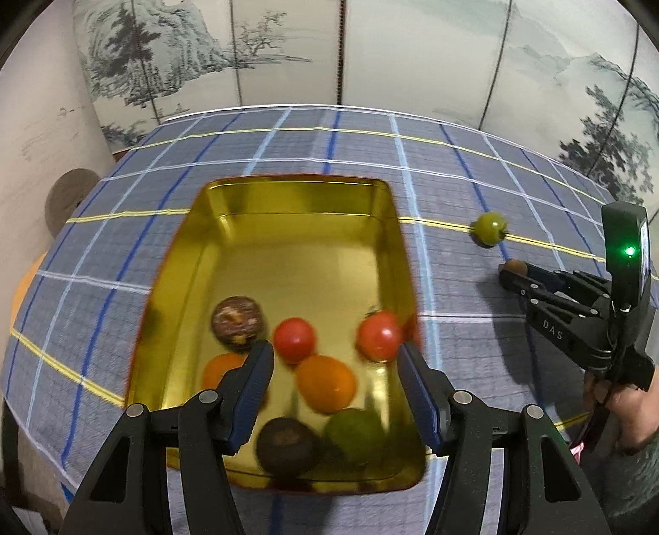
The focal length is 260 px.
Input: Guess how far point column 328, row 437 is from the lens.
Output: Around 12.3 cm.
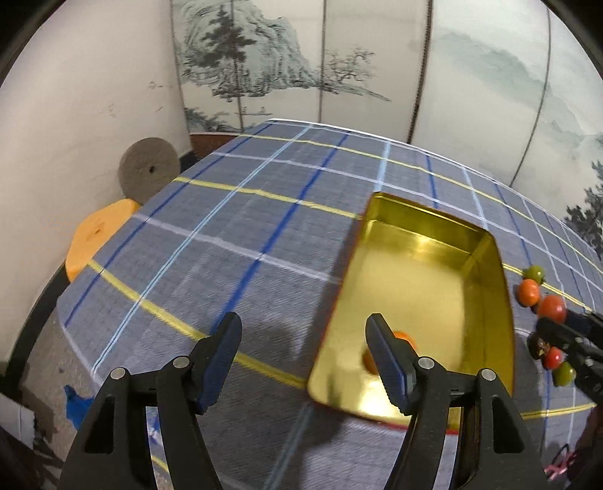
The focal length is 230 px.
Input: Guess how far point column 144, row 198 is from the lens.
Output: Around 121.0 cm.
